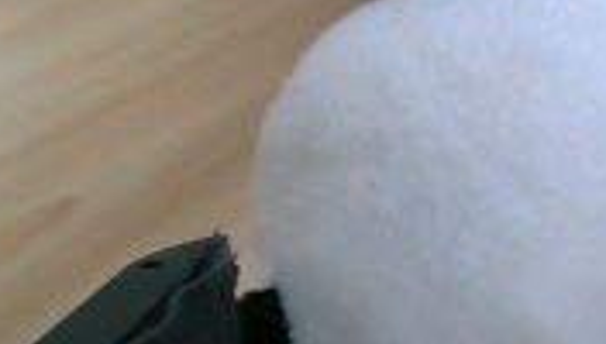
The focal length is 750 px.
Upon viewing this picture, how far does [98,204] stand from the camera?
0.629 feet

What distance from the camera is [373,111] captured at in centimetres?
10.9

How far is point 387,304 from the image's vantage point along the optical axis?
100 mm

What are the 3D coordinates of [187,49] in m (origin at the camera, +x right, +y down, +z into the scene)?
(-0.031, -0.034, 0.231)

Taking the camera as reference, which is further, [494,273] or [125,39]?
[125,39]

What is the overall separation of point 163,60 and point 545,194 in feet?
0.50

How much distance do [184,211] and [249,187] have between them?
0.70 inches

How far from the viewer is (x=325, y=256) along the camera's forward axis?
108mm

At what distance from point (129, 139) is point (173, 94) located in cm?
2.0

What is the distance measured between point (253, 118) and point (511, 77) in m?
0.12

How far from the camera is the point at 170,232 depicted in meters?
0.19

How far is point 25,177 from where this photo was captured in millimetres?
195

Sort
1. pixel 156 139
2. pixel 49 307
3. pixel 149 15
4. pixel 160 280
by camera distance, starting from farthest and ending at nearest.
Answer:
pixel 149 15, pixel 156 139, pixel 49 307, pixel 160 280

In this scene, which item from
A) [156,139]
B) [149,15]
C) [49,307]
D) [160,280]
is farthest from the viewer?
[149,15]

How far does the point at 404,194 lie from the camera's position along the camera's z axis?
0.336 ft

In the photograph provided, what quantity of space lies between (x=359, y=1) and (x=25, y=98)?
0.352ft

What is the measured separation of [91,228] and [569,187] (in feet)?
0.41

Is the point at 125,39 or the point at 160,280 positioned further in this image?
the point at 125,39

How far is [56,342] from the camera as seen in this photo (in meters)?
0.07

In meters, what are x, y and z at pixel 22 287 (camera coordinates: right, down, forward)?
(-0.059, 0.025, 0.175)

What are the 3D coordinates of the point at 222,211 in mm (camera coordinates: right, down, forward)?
(-19, 10, 194)

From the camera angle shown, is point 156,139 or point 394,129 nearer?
point 394,129

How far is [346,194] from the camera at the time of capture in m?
0.11
